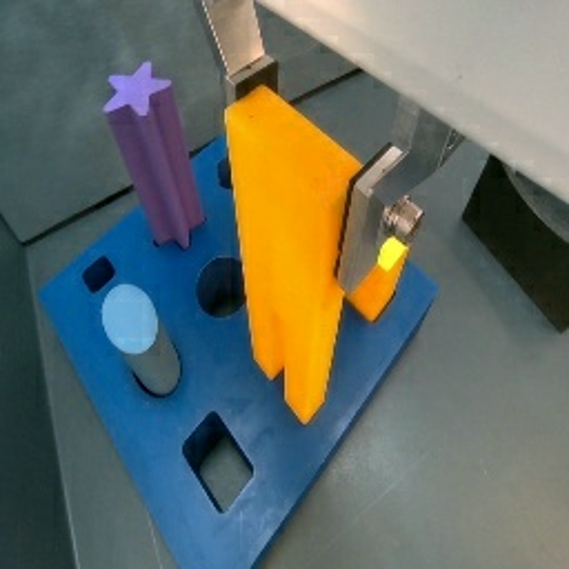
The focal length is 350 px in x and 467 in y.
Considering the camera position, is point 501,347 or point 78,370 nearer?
point 78,370

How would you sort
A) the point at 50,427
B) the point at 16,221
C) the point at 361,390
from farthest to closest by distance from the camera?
the point at 16,221 > the point at 50,427 > the point at 361,390

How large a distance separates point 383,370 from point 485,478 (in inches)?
4.16

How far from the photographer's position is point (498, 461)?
0.264 m

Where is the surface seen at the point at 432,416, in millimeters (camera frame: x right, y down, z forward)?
(125, 79, 280)

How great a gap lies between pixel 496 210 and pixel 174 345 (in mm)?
300

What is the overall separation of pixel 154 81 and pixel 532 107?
22.0 centimetres

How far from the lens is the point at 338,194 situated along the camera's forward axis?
0.108m

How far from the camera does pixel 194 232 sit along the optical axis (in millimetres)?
301

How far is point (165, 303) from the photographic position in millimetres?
273

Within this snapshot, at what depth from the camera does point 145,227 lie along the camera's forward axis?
0.304m

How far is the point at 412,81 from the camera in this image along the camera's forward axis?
0.071m

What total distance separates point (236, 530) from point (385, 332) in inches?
5.62

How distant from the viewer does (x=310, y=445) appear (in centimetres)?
22.6

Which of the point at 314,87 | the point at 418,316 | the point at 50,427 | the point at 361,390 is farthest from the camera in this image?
the point at 314,87

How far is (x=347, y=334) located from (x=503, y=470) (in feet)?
0.470

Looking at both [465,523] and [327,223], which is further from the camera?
[465,523]

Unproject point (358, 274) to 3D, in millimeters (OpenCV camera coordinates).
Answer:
(30, -3, 128)

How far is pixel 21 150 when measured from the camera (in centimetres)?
34.7

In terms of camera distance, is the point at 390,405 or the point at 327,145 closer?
the point at 327,145

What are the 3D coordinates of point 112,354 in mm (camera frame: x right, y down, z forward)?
(-123, 38, 256)

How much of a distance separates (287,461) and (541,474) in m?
0.197

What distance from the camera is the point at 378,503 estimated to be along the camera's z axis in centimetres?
25.5
